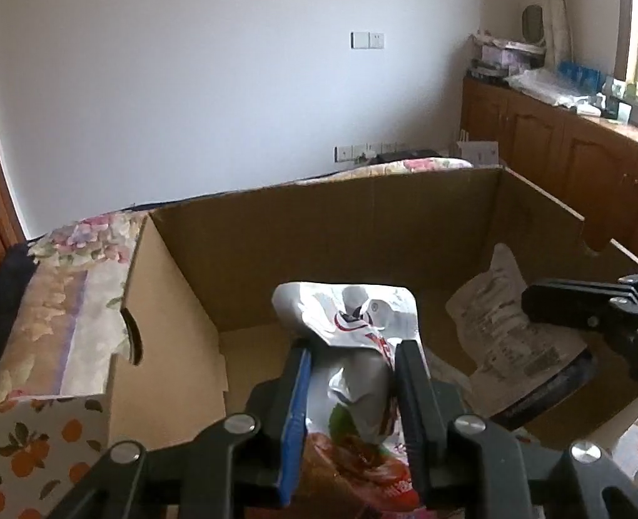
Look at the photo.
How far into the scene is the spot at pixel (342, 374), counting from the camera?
Estimated at 12.2 cm.
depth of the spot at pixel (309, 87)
It's about 174.1 cm away.
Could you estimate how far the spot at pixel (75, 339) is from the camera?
Maybe 62.4 cm.
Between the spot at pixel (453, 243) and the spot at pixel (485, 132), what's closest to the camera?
Pretty sure it's the spot at pixel (453, 243).
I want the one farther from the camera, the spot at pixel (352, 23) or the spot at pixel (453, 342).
The spot at pixel (352, 23) is the farther one.
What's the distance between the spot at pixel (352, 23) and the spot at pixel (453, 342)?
Roughly 177.5 cm.
